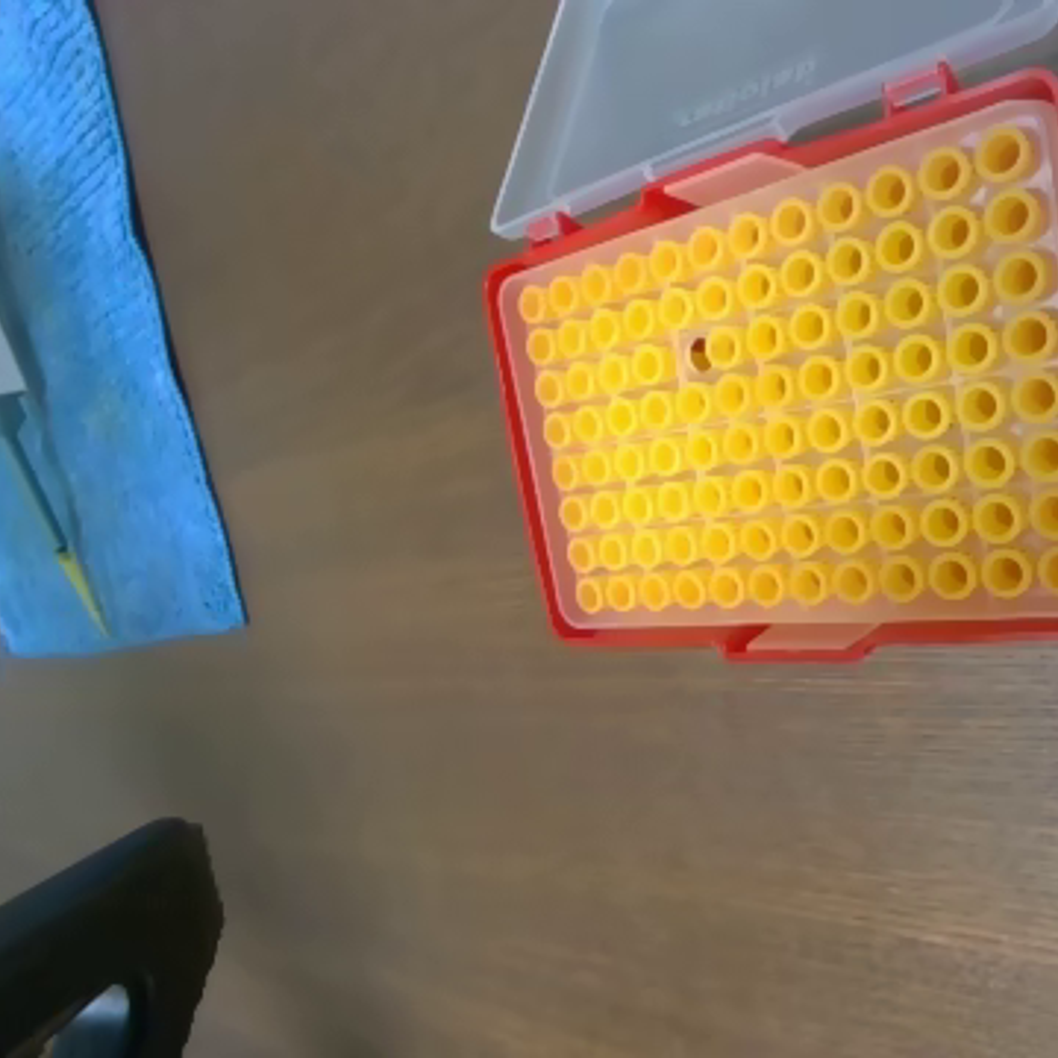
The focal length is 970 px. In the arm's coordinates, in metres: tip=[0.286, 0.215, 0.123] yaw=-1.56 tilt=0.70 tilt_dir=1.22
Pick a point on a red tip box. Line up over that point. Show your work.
Red tip box: pixel (827, 365)
Where the gripper would land: (962, 630)
Gap right in the picture ≈ -0.028 m
Gap up in the picture ≈ 0.040 m
Picture right, in the arm's axes = (cos(yaw), sin(yaw)) = (cos(-1.56), sin(-1.56)) = (0.011, -1.000)
Picture up, in the arm's axes = (-sin(yaw), cos(yaw)) = (1.000, 0.011)
Move = gap right × picture right + gap up × picture up = -0.028 × (0.011, -1.000) + 0.040 × (1.000, 0.011) = (0.040, 0.028) m
Target = tip + move = (0.286, 0.215) + (0.040, 0.028) = (0.326, 0.243) m
Distance to move = √(0.040² + 0.028²) = 0.049 m
Already lined up (within 0.02 m)? 0.049 ≥ 0.02, so no
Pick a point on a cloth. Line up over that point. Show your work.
Cloth: pixel (110, 386)
Where the gripper would land: (962, 630)
Gap right in the picture ≈ -0.425 m
Gap up in the picture ≈ 0.001 m
Picture right, in the arm's axes = (cos(yaw), sin(yaw)) = (cos(-1.56), sin(-1.56)) = (0.011, -1.000)
Picture up, in the arm's axes = (-sin(yaw), cos(yaw)) = (1.000, 0.011)
Move = gap right × picture right + gap up × picture up = -0.425 × (0.011, -1.000) + 0.001 × (1.000, 0.011) = (-0.004, 0.425) m
Target = tip + move = (0.286, 0.215) + (-0.004, 0.425) = (0.282, 0.640) m
Distance to move = √((-0.004)² + 0.425²) = 0.425 m
Already lined up (within 0.02 m)? 0.425 ≥ 0.02, so no
